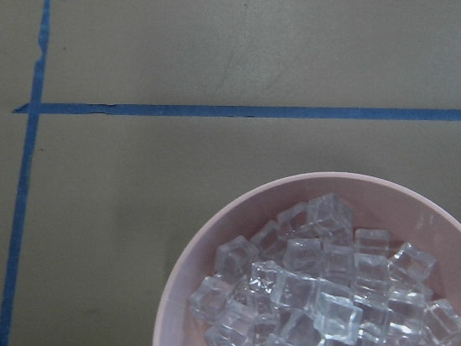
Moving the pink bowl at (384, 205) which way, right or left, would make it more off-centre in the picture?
right
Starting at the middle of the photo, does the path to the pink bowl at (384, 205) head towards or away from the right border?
towards
